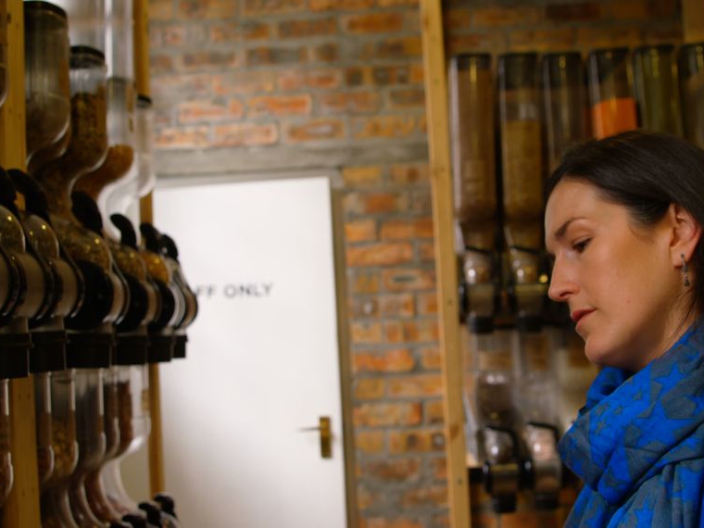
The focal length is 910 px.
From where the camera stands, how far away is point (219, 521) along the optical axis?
12.1 ft

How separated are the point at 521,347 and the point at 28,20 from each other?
5.02 feet

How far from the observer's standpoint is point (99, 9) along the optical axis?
1.68 m

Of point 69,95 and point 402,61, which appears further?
point 402,61

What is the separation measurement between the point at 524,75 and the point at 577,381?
32.2 inches

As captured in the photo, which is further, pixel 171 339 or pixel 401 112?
pixel 401 112

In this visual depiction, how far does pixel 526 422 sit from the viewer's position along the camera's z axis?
2384 mm

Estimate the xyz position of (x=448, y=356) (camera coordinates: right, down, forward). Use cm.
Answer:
(24, 23, 226)

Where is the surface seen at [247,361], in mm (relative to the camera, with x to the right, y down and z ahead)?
(-421, 396, 3722)

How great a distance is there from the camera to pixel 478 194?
7.61 ft

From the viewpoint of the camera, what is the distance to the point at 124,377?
5.34ft

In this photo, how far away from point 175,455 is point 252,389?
1.35 feet

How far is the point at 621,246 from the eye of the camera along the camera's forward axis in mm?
1144

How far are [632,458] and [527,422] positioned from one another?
50.5 inches

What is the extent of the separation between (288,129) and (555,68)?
5.10ft

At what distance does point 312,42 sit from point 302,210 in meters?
0.68

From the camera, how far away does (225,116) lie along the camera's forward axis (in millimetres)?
3727

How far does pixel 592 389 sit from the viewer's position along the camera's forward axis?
141cm

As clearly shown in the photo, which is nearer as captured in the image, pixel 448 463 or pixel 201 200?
pixel 448 463

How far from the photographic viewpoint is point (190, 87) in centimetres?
374

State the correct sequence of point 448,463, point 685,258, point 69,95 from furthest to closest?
point 448,463 > point 69,95 > point 685,258

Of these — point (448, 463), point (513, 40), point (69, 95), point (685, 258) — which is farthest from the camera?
point (513, 40)

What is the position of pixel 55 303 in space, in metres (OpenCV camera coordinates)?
(-0.34, 0.05, 1.06)
